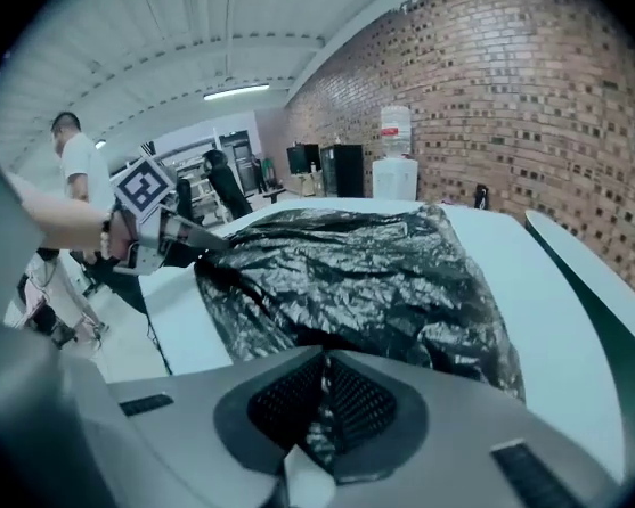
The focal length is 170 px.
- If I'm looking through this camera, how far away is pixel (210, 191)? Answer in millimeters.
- Around 3101 millimeters
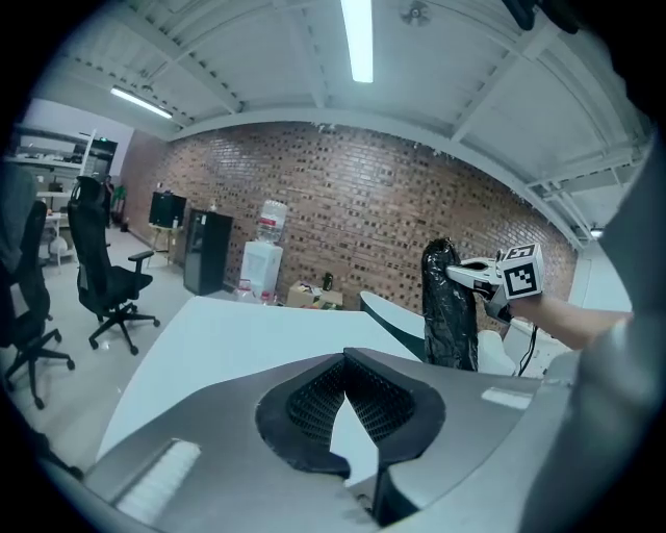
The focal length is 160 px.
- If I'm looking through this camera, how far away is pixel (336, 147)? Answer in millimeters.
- Around 1495 millimeters
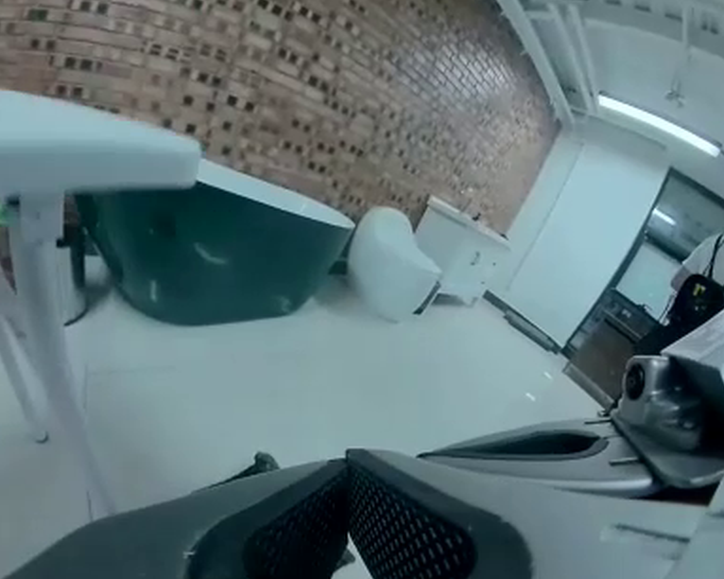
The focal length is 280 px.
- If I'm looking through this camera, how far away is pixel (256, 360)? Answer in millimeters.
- Around 998 millimeters
